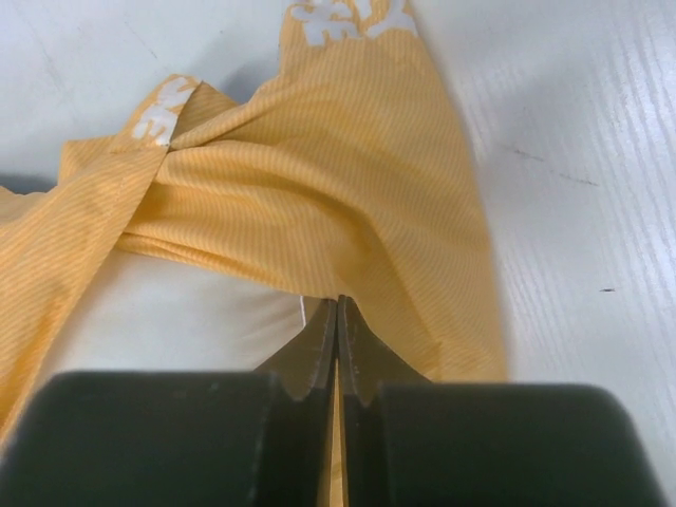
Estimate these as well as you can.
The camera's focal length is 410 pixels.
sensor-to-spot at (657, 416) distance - 192 millimetres
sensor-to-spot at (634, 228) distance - 171 millimetres
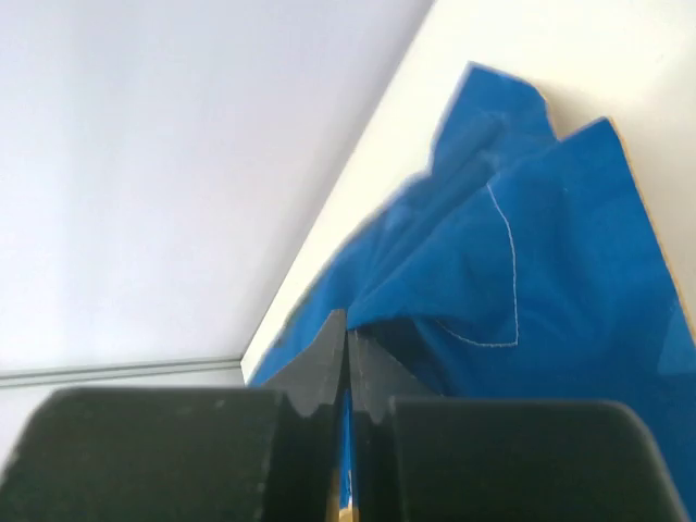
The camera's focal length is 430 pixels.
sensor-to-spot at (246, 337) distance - 1134 millimetres
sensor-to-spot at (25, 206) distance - 637 millimetres
